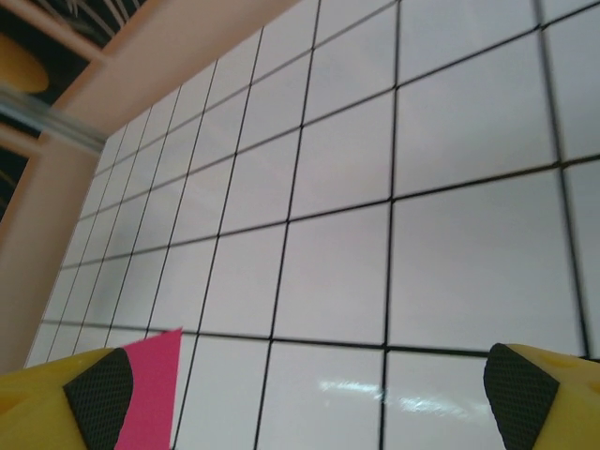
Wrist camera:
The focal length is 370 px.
Operator: The pink paper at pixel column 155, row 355, left of the hand or right of it? Reply in plain English.
Robot: With the gripper as reference, the pink paper sits to the left.
Operator: how far till the fingertips are even with the pink paper
(in cm) Reply in plain English.
Robot: Counting only the direction the gripper points, the pink paper is ahead of the jaw tips by 22.0 cm.
